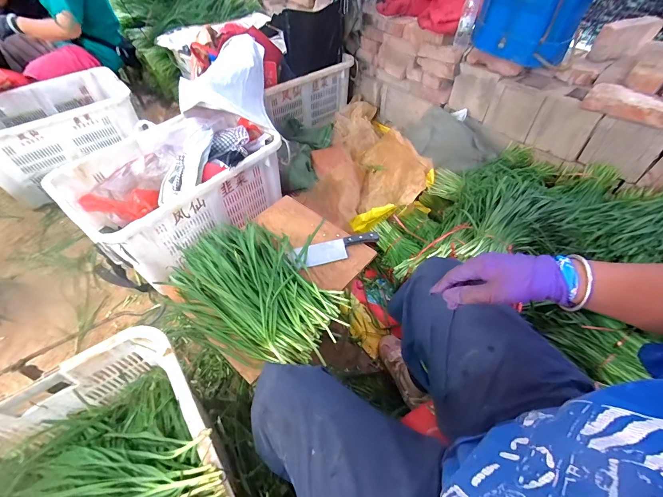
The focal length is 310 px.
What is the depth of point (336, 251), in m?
0.84
